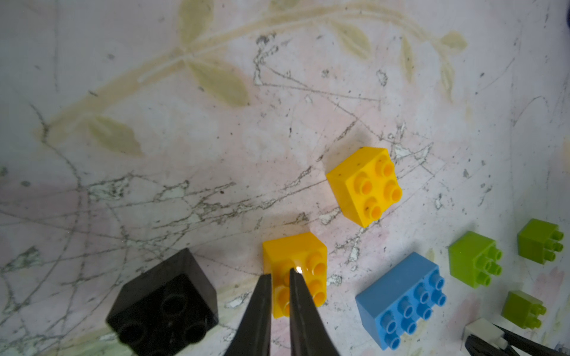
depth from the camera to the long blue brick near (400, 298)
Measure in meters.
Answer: 0.138 meters
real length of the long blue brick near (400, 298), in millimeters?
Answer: 67 millimeters
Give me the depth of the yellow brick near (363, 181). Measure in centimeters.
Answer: 10.3 centimeters
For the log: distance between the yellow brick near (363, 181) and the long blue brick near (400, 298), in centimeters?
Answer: 9.4 centimeters
